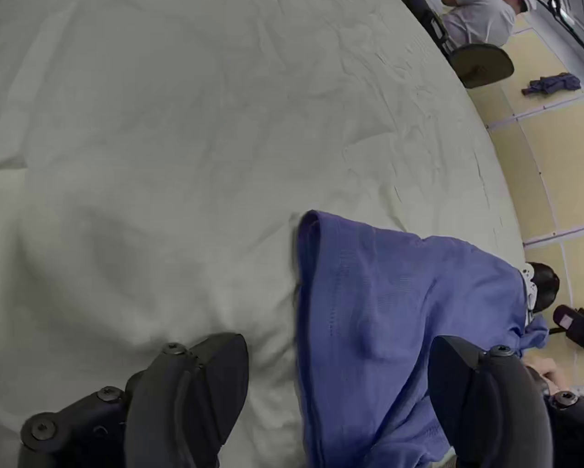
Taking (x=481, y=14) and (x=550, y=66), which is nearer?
(x=481, y=14)

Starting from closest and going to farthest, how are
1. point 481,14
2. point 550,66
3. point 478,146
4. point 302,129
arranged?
1. point 302,129
2. point 478,146
3. point 481,14
4. point 550,66

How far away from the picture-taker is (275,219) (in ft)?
0.412

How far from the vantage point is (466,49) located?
92.2 centimetres

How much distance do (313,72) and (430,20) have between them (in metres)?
1.645

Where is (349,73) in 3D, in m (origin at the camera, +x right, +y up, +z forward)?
(0.047, 0.143, 0.201)

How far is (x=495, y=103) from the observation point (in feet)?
4.908

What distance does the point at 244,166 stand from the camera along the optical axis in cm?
11.9

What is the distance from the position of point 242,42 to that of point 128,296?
148mm

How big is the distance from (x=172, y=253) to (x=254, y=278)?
0.036 m

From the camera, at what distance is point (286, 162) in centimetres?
13.6

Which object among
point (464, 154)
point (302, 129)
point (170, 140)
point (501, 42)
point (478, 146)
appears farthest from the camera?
point (501, 42)

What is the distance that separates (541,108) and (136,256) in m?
2.372

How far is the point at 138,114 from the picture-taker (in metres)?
0.090

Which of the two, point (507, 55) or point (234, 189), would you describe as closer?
point (234, 189)

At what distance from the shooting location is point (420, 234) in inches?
8.52

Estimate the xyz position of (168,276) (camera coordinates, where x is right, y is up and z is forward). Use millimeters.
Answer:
(-46, -16, 90)

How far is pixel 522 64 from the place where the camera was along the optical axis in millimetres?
1290

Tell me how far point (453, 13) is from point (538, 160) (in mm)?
1153

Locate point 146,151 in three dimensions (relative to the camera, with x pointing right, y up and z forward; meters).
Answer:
(-0.059, 0.031, 0.091)

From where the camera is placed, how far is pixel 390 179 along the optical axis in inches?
7.94

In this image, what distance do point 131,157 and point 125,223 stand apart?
25 millimetres
